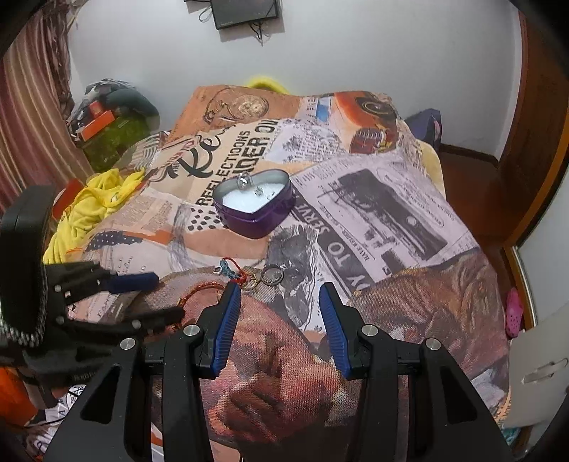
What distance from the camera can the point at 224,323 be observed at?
0.085 meters

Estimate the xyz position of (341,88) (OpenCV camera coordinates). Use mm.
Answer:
(426, -963, 1168)

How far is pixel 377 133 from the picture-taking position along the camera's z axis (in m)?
0.425

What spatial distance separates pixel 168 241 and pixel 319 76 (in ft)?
4.650

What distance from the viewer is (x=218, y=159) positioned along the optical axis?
0.385 metres

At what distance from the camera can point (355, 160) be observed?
0.330 metres

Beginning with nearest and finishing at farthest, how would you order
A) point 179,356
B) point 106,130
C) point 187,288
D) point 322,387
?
point 179,356
point 322,387
point 187,288
point 106,130

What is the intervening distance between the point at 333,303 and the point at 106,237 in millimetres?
309

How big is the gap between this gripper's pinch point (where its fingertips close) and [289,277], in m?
0.075

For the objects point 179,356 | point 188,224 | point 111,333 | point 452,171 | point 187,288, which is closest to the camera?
point 179,356

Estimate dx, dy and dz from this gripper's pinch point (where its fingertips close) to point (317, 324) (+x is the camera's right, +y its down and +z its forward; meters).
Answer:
(0.032, 0.036, 0.036)

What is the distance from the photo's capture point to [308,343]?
0.505 ft

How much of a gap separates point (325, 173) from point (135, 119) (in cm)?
176.6

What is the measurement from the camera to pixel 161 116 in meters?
1.434

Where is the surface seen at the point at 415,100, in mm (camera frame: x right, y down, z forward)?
(960, -937, 1084)

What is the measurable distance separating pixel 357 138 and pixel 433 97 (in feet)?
4.426

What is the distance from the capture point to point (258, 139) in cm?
40.1

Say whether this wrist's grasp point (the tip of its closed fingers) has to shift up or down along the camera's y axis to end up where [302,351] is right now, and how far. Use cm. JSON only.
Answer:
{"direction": "down", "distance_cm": 5.2}

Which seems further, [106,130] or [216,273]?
[106,130]

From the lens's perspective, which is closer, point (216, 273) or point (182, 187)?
point (216, 273)

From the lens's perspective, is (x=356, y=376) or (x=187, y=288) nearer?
(x=356, y=376)

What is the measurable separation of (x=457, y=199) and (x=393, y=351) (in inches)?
58.80

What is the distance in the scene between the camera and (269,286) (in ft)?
0.659

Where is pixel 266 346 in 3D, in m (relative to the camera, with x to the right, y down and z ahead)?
(-0.008, 0.088, 0.158)

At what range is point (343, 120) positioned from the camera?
57.1cm

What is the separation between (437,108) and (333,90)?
2.629 feet

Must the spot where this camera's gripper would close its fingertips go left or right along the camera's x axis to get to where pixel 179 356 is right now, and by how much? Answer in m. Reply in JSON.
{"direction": "left", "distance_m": 0.035}
